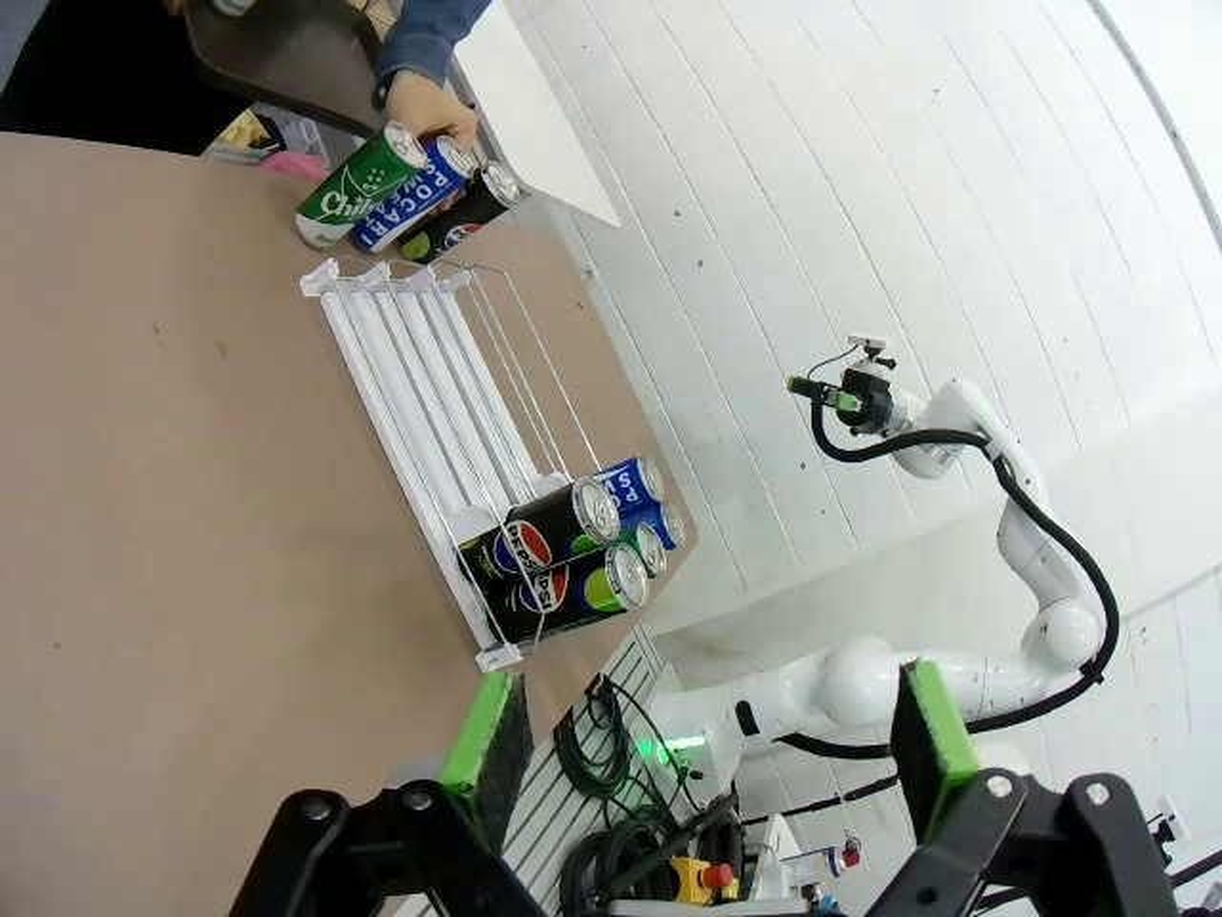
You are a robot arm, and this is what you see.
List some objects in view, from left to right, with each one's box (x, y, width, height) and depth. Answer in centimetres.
1. green soda can: [296, 120, 132, 128], 51.5 cm
2. white wire rack: [300, 258, 303, 413], 66.1 cm
3. black pepsi can: [399, 160, 124, 104], 66.3 cm
4. black pepsi can: [458, 476, 163, 116], 54.8 cm
5. green soda can: [489, 544, 160, 98], 54.4 cm
6. green soda can: [575, 522, 91, 57], 62.2 cm
7. red emergency stop button: [701, 864, 34, 24], 88.5 cm

